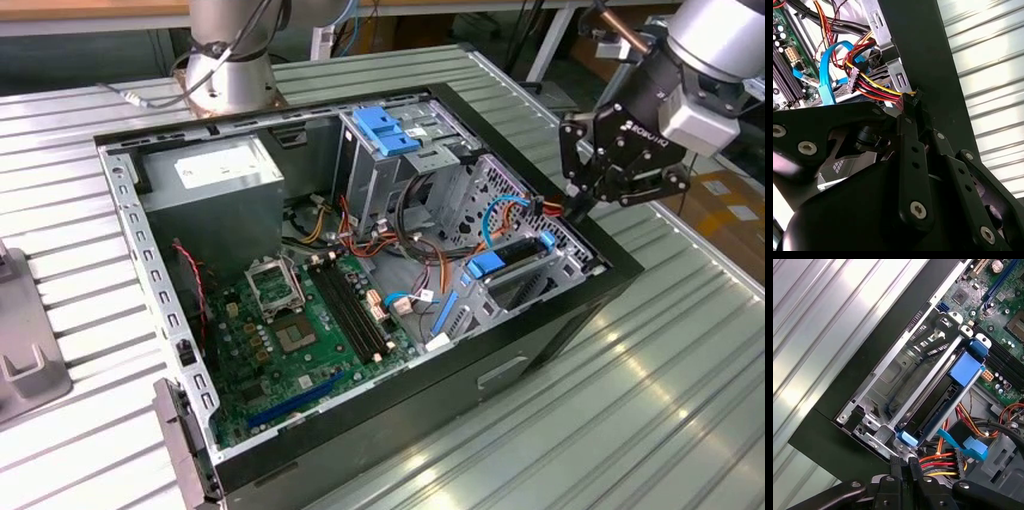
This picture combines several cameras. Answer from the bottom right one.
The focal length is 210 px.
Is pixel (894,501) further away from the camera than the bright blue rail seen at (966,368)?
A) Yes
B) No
B
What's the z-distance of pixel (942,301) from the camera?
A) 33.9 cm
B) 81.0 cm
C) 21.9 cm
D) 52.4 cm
A
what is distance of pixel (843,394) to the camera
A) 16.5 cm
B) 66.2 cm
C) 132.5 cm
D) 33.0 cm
A
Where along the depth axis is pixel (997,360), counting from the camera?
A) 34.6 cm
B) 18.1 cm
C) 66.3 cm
A
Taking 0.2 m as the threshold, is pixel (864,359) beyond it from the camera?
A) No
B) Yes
A
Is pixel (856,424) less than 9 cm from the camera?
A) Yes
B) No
B
